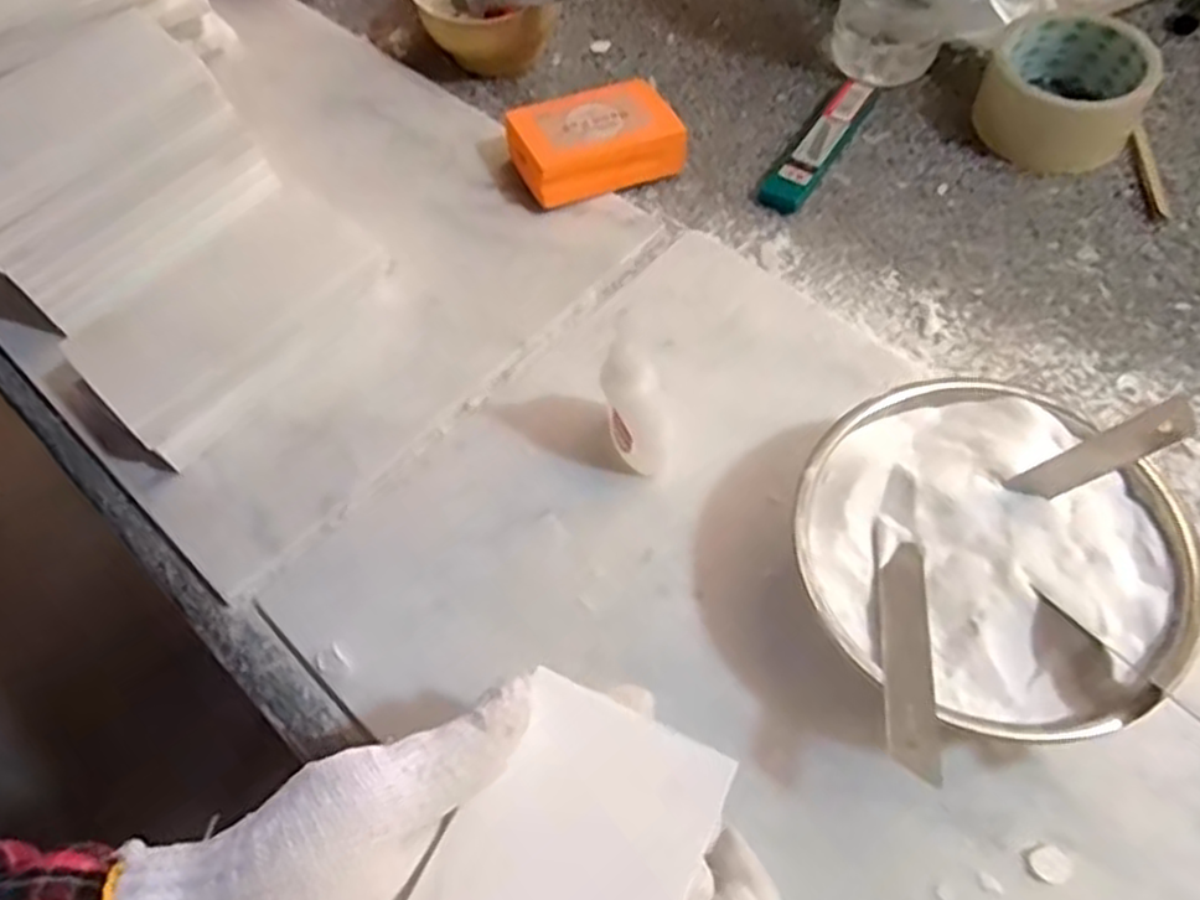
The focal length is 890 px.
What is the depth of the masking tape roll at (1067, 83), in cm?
52.4
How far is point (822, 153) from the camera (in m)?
0.529
